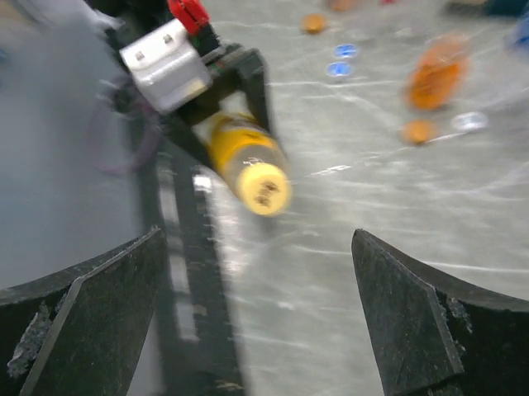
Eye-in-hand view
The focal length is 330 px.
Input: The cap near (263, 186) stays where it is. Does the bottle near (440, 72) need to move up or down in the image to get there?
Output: Down.
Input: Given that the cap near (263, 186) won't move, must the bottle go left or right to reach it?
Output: Left.
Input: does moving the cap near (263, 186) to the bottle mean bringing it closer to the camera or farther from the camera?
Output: Farther.
